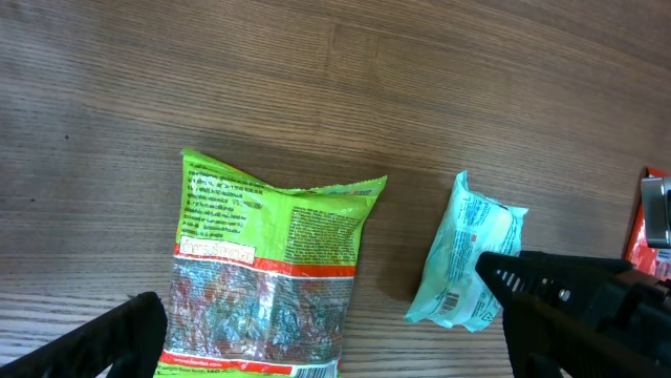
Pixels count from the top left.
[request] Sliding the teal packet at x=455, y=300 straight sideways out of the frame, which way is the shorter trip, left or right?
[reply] right
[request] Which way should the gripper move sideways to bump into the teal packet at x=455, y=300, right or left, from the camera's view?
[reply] right
